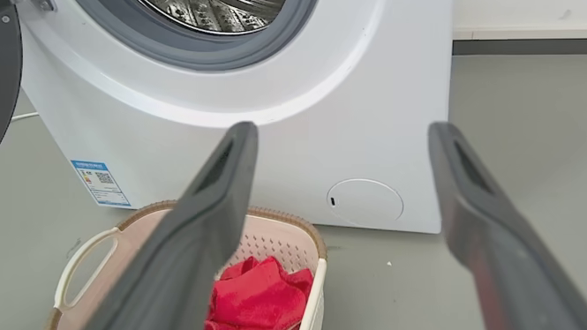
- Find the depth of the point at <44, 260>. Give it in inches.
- Roughly 33in.
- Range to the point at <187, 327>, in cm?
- Maybe 8cm.
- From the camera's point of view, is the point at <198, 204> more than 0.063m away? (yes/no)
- Yes.
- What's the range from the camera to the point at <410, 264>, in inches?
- Roughly 27in.
